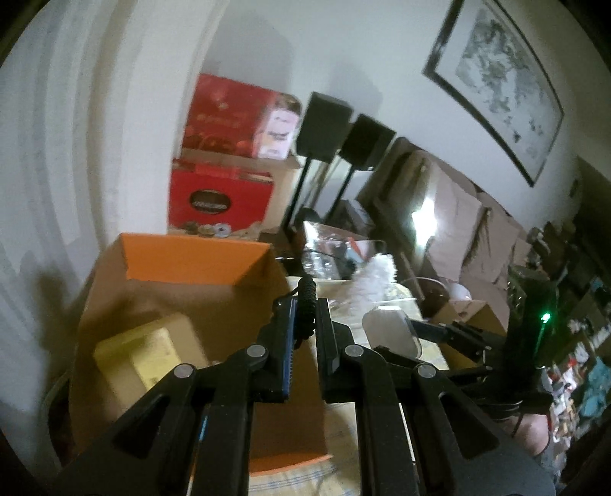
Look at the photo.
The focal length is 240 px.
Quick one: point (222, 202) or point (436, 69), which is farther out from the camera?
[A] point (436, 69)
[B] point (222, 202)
[A]
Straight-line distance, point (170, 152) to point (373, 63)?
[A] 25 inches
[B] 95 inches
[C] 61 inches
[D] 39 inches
[D]
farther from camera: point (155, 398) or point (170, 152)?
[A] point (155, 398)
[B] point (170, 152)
[B]
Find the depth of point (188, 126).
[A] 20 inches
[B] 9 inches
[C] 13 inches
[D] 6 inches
[A]
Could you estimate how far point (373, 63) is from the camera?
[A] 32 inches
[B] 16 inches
[A]
